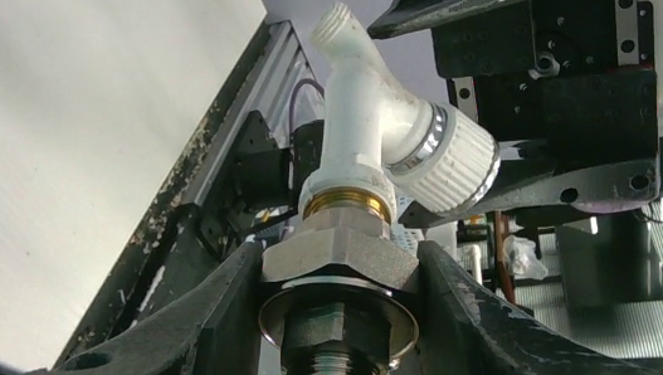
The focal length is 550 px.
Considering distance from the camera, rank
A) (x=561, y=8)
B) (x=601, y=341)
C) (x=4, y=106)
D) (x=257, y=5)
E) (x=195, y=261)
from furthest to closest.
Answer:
(x=601, y=341)
(x=257, y=5)
(x=195, y=261)
(x=4, y=106)
(x=561, y=8)

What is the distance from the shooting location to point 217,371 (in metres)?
0.09

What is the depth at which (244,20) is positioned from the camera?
26.73 inches

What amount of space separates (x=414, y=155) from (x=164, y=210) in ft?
1.16

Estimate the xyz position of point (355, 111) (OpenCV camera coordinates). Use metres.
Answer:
(0.008, -0.024, 0.170)

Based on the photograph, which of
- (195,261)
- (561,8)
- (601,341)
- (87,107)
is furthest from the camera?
(601,341)

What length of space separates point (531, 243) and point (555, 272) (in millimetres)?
1050

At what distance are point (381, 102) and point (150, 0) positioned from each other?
1.331ft

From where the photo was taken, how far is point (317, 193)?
0.14 meters

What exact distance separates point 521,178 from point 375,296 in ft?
0.49

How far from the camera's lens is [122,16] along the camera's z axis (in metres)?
0.47

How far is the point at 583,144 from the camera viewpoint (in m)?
0.26

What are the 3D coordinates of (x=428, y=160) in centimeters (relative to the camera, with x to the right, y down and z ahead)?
(3.6, -1.0, 20.2)

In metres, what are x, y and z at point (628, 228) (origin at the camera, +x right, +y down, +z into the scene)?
(2.258, 0.311, 4.049)

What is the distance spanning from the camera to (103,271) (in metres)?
0.42

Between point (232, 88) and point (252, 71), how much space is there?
6.5 cm

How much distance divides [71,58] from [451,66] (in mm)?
298

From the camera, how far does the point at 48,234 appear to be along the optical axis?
1.241ft

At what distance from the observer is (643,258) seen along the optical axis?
3944 mm

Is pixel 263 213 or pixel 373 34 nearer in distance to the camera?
pixel 373 34

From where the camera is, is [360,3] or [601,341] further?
[601,341]

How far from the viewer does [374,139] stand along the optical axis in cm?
16.5

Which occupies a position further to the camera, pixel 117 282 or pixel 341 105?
pixel 117 282
